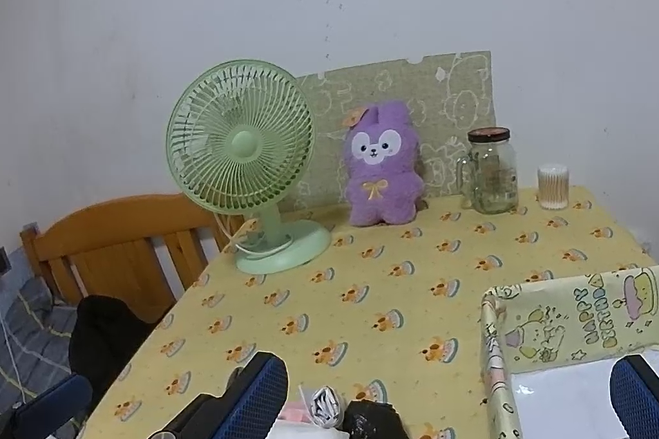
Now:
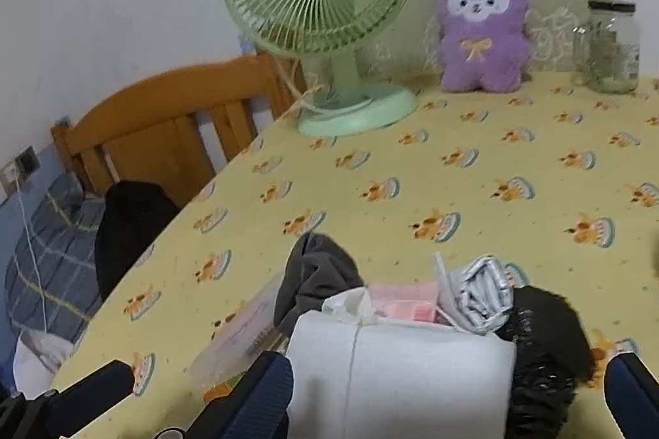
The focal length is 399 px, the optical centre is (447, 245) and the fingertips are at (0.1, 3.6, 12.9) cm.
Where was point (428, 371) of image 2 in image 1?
out of view
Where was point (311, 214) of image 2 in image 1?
[245, 344]
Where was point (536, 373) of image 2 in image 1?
out of view
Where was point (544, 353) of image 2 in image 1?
out of view
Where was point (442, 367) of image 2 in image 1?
out of view
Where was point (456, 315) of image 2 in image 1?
[312, 418]
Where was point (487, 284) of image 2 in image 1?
[326, 401]
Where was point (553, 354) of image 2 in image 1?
out of view
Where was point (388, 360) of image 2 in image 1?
out of view
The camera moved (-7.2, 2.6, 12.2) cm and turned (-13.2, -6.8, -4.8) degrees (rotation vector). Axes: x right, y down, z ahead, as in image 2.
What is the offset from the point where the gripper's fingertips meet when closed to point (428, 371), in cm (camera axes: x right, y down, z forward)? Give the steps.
Match in image 1: out of view, so can't triangulate
Depth ≈ 13.4 cm
Right of the camera ≈ -0.7 cm
Down from the camera ≈ 4.4 cm
Offset = (right, down, depth) − fingertips = (-0.7, 4.4, 13.4) − (0.1, 3.6, 12.9) = (-0.8, 0.8, 0.5) cm
Between the fingers? yes
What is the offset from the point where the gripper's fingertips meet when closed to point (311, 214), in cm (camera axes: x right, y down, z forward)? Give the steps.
Match in image 1: (245, 344)
Lens distortion: too large to triangulate
Depth ≈ 33.6 cm
Right of the camera ≈ -12.0 cm
Down from the camera ≈ -2.8 cm
Offset = (right, down, depth) − fingertips = (-12.0, -2.8, 33.6) − (0.1, 3.6, 12.9) = (-12.1, -6.4, 20.7) cm
Between the fingers? no
